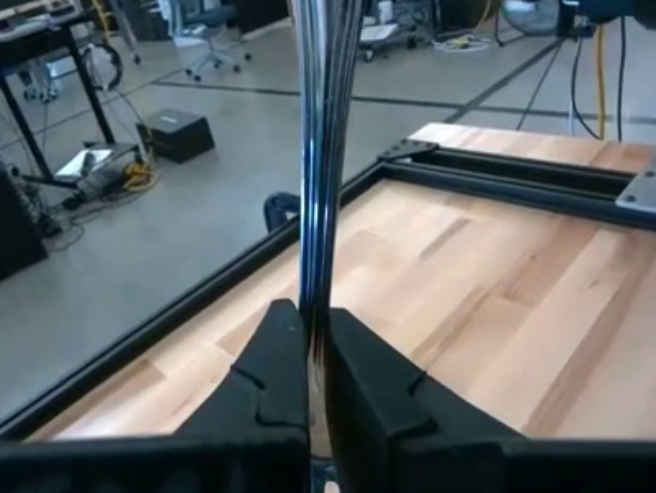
(1) Depth of point (478,287) from the viewer? (in mm) No need to be exact. Leave out the unit.
Solution: 515
(2) What's the distance to the slim metal utensil handle seen at (313,133) from the camera position? (in mm) No need to be exact. Leave out the unit.
Solution: 92
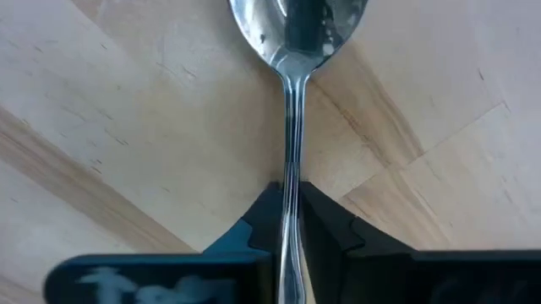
(3) Depth of the metal spoon seen at (291,100) from the viewer? (in mm) No need to be exact. Leave out the unit.
Solution: 92
(4) What's the distance to point (450,88) from the camera position? (in mm) No need to be exact. Leave out the unit.
Solution: 100
